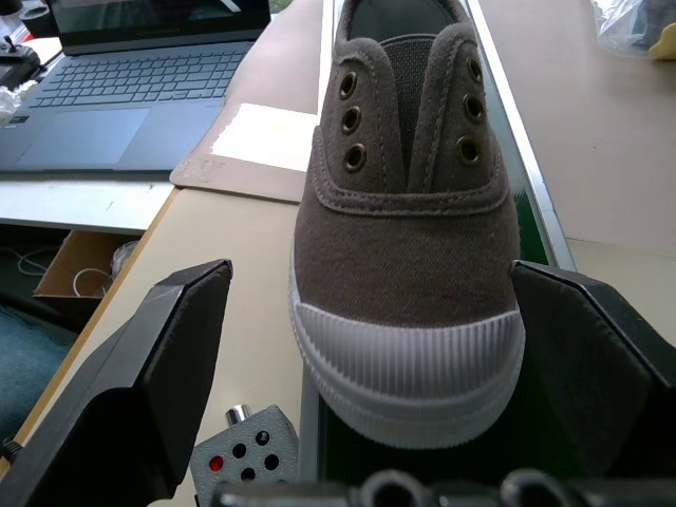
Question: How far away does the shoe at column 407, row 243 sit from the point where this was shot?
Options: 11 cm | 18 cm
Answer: 11 cm

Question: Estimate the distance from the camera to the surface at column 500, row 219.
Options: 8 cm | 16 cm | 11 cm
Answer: 11 cm

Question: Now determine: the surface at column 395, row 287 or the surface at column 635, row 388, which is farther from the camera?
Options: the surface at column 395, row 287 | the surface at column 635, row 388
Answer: the surface at column 395, row 287

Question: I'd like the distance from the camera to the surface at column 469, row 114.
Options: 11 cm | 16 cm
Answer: 11 cm

